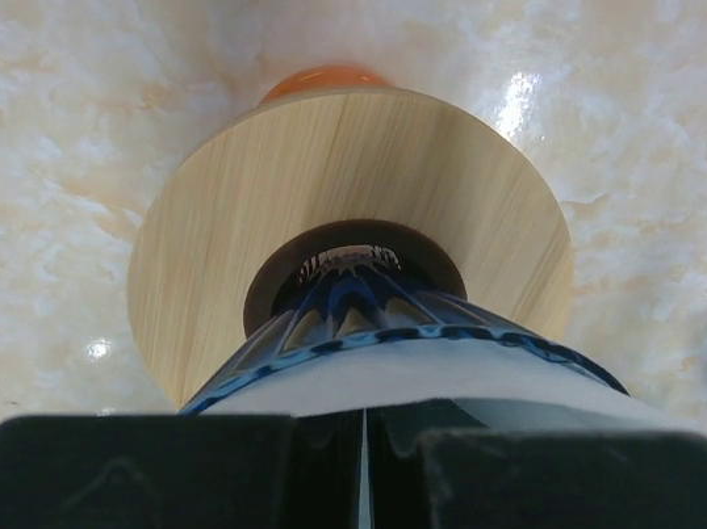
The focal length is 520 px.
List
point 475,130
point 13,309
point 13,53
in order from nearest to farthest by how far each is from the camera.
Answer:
point 475,130
point 13,53
point 13,309

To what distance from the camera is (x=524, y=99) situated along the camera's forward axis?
25.4 centimetres

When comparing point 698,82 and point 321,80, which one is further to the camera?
point 698,82

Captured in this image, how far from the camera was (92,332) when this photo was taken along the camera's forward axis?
0.302 meters

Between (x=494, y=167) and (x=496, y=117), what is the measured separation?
0.150 metres

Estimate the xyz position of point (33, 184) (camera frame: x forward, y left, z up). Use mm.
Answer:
(257, 161, 40)

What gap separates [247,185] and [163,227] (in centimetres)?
2.2

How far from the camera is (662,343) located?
1.111 feet

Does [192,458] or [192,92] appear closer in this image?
[192,458]

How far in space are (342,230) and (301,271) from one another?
1.5 cm

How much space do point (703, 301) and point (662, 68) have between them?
0.518 feet

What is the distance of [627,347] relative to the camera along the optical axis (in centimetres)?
33.8

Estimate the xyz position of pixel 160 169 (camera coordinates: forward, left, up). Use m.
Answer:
(0.258, 0.097, 0.048)

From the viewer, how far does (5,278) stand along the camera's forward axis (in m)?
0.281

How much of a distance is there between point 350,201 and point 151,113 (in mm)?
166

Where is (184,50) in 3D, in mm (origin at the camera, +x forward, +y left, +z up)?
(233, 77, 97)

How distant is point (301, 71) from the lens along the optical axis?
24.0cm

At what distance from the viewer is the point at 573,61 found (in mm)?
247

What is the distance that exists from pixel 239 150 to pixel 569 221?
22.9 cm

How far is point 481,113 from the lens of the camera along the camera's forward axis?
0.256 m

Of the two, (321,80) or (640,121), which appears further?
(640,121)

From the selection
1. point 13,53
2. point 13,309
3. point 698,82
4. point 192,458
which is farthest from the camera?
point 13,309

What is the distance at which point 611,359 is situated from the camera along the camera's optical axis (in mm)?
342
